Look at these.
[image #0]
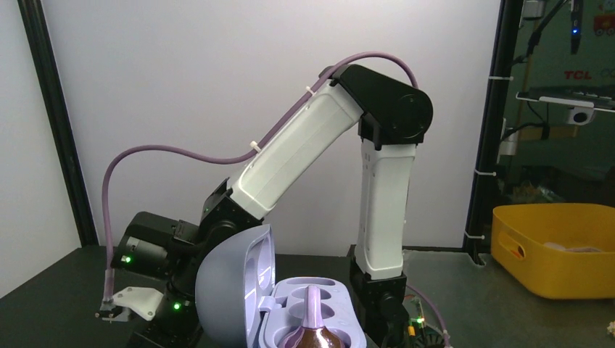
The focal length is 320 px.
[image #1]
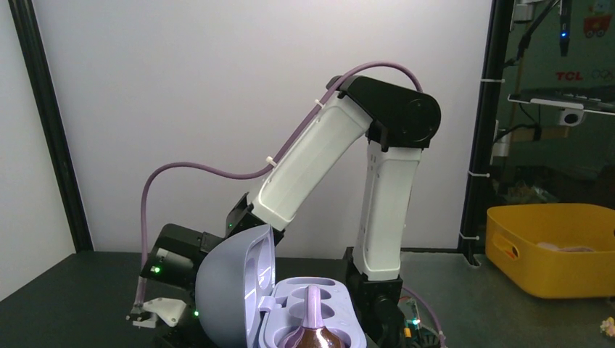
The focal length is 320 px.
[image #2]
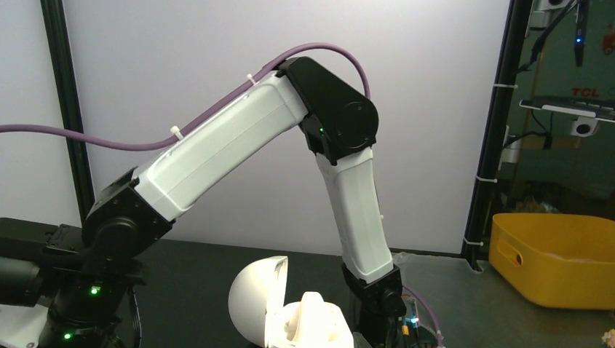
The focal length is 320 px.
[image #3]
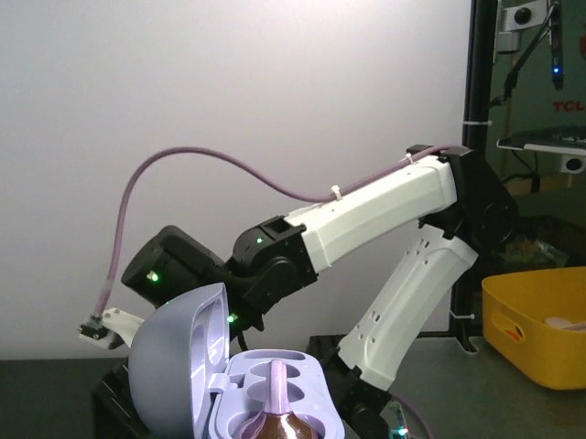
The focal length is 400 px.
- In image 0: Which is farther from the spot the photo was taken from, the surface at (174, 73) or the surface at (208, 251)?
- the surface at (174, 73)
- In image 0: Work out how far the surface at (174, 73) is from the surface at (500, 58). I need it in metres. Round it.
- 0.71 m
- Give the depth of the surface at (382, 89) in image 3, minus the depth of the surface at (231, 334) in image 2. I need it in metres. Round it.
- 0.18 m
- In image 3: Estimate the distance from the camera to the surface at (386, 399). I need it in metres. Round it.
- 0.47 m
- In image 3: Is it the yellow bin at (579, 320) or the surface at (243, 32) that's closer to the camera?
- the surface at (243, 32)
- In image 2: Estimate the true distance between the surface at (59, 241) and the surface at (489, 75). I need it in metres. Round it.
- 0.79 m
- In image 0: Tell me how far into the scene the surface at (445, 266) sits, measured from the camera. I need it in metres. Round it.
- 0.72 m
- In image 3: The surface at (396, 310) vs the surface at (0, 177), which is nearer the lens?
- the surface at (396, 310)
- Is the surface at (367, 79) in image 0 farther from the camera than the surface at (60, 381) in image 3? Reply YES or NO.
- NO
